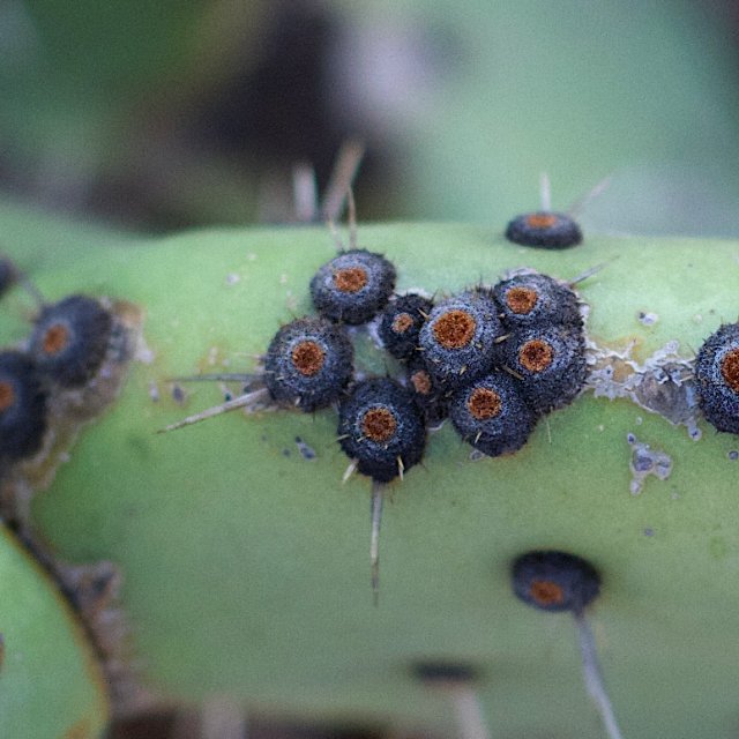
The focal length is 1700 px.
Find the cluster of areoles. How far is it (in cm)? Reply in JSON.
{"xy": [440, 364], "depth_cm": 12.1}
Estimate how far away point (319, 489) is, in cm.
13.1
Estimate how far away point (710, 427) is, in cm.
12.3
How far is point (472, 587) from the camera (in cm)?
13.6
